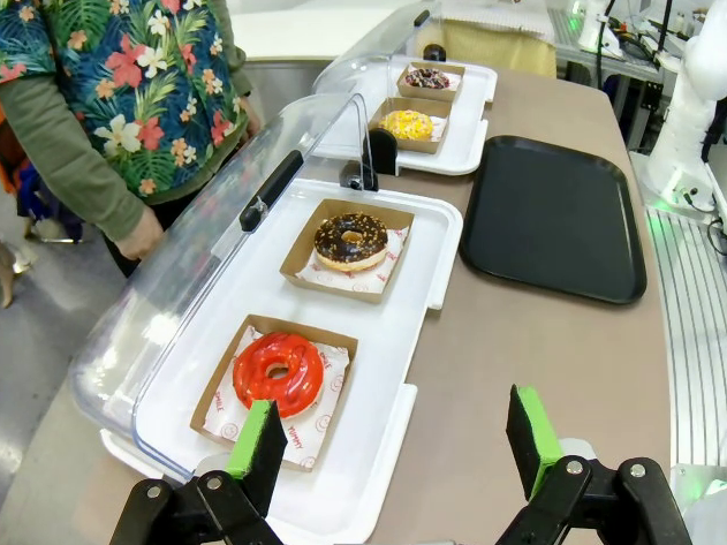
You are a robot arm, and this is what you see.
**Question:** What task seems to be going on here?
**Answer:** The robot seems to be getting ready to handle the boxed doughnuts, perhaps to move them to the black tray.

**Question:** How far does the white tray seen at <423, 242> lie from the point of view of this shot?
**Answer:** 0.543m

**Question:** Compare the depth of pixel <128, 439> and pixel <598, 525>. Which is farther?
**Answer:** Pixel <128, 439>

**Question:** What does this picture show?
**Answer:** A gripper with green-lined fingers is over a table holding doughnuts in cardboard boxes on white trays with clear lids, next to a black tray, while a person in a floral shirt stands by.

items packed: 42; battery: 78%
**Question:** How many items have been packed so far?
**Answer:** 42 items

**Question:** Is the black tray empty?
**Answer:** Yes, there is nothing on the black tray.

**Question:** Where along the depth axis is the point seen at <536, 342>, counting from the camera?
**Answer:** 0.440m

